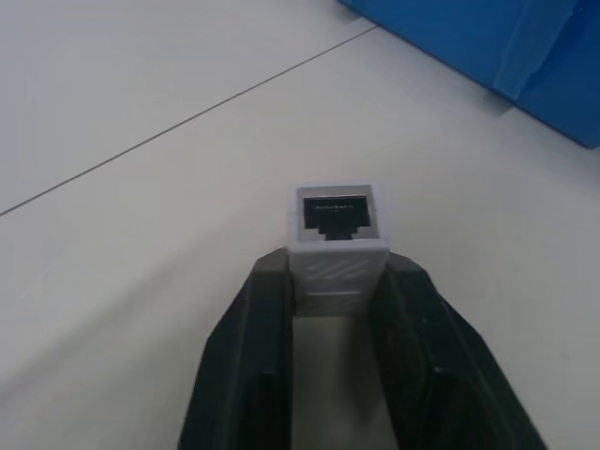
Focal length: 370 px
Operator: How far back from the lens is the surface at [82, 167]?
[A] 451 mm
[B] 245 mm
[C] 133 mm
Robot: C
Operator: If you measured straight from the coupler at [339, 229] to the surface at [118, 331] with a ruler, what would you get?
[A] 32 mm
[B] 261 mm
[C] 130 mm
[D] 64 mm
Robot: D
Operator: Camera distance of the coupler at [339, 229]?
[A] 77 mm
[B] 122 mm
Robot: A
Operator: I need the depth offset of the surface at [136, 152] relative to the surface at [388, 410], please.
[A] 19 mm
[B] 62 mm
[C] 10 mm
[D] 34 mm
Robot: B
Operator: Out of the surface at [35, 202] and the surface at [325, 40], which one is the farther away?
[A] the surface at [35, 202]
[B] the surface at [325, 40]
Robot: B
Operator: From the viewpoint of this shot, is the surface at [118, 331] under 60 mm away?
[A] No
[B] Yes
Robot: A
Operator: What depth would a depth sensor at the camera report for the surface at [359, 203]?
[A] 79 mm
[B] 56 mm
Robot: A
Operator: Give an estimate of the distance between the surface at [359, 203] and the surface at [35, 202].
[A] 15 mm
[B] 112 mm
[C] 29 mm
[D] 57 mm
Robot: B
